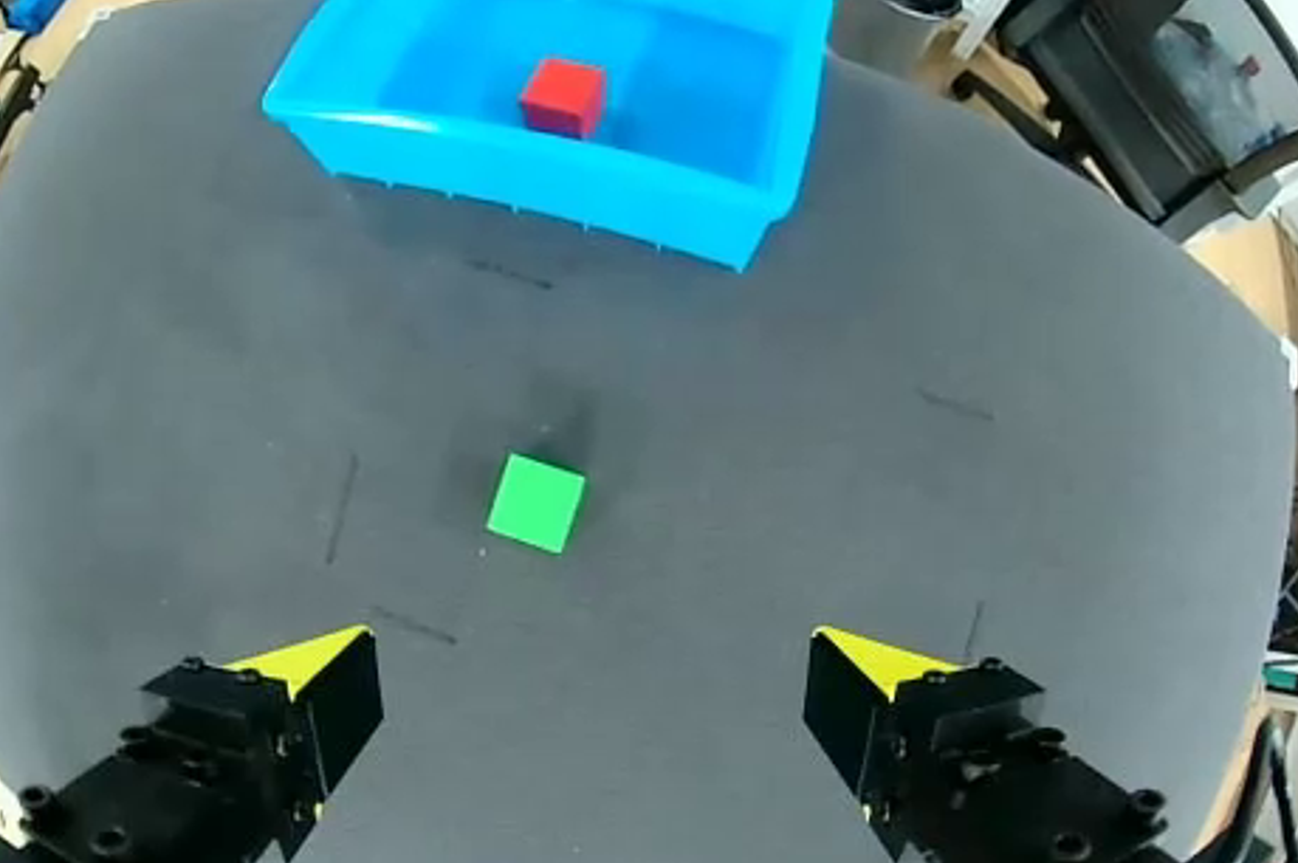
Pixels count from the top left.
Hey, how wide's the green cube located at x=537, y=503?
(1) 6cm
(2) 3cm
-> 2
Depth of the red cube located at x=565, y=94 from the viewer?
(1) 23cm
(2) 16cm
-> 1
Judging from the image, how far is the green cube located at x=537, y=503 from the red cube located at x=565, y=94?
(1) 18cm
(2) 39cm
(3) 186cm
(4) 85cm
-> 1
